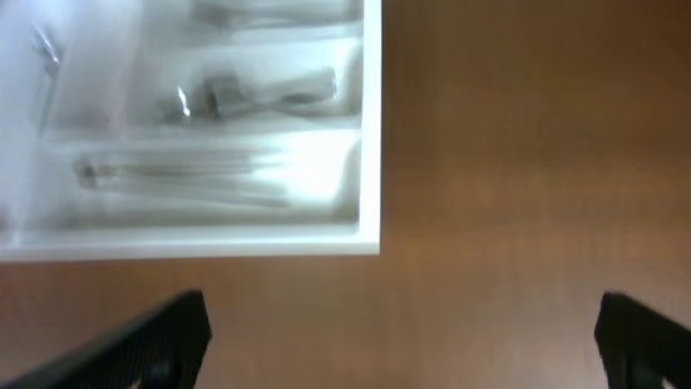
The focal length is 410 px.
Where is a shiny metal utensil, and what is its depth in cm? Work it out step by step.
Pixel: (216, 102)
Opposite edges: (172, 102), (335, 86)
Apparent size = √((335 - 172)² + (102 - 86)²) = 164 px
Actual size ≈ 19.8 cm
Depth = focal length × actual size / apparent size = 410 × 19.8 / 164 = 49.5 cm
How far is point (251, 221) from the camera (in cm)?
42.5
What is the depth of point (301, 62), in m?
0.483
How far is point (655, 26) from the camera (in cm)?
47.3
